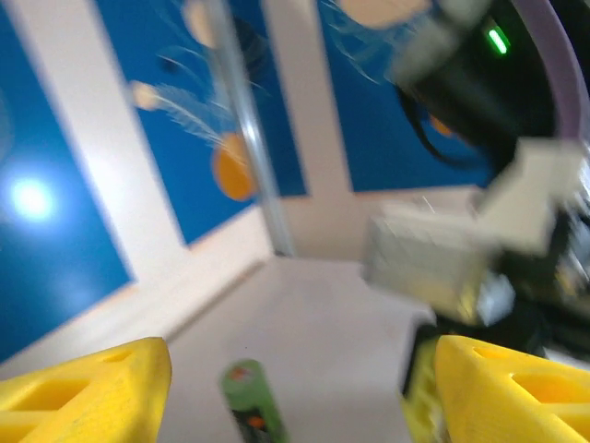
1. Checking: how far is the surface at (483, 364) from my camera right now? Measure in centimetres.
approx. 7.3 centimetres
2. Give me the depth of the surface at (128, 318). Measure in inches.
approx. 25.6 inches
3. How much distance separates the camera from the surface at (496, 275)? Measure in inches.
approx. 4.2 inches
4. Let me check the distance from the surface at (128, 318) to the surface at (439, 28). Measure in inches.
approx. 26.2 inches
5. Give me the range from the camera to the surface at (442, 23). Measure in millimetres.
approx. 165 millimetres
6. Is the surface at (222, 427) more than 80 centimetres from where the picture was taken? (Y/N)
N
